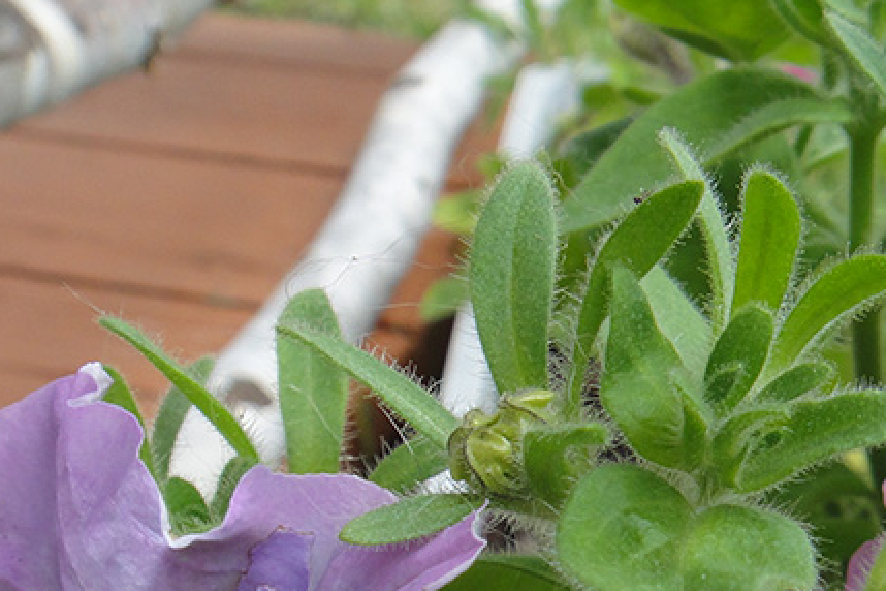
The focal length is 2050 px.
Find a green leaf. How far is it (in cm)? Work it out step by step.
Location: (701, 131)
Edge pixels: (562, 203), (808, 83)
Apparent size = sqrt((808 - 562)**2 + (203 - 83)**2) = 274 px
True size ~ 3.5 cm
Distance from the camera = focal length * true size / apparent size = 2050 * 3.5 / 274 = 26.2 cm
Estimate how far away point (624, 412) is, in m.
0.20
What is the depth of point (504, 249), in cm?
21.5
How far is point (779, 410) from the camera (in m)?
0.20
